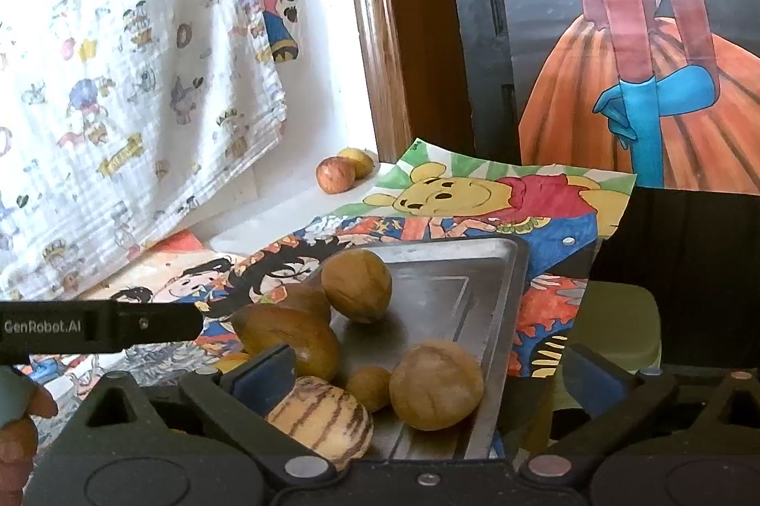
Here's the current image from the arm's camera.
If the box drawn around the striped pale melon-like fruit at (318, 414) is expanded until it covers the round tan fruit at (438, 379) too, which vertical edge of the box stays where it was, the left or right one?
Left
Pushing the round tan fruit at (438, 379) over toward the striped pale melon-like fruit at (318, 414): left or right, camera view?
Left
